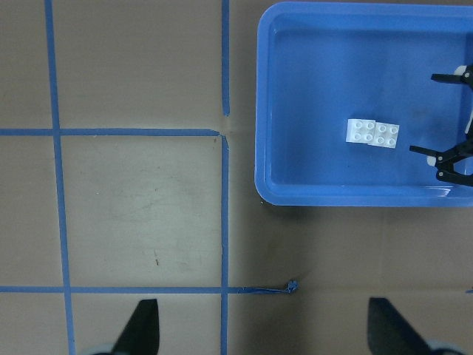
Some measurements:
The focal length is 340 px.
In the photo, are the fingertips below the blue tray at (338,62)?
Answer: yes
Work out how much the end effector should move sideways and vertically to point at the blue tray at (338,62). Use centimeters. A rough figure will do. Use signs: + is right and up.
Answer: 13, 19
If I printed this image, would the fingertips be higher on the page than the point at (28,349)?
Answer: yes
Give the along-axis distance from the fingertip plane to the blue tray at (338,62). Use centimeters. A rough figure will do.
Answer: 34
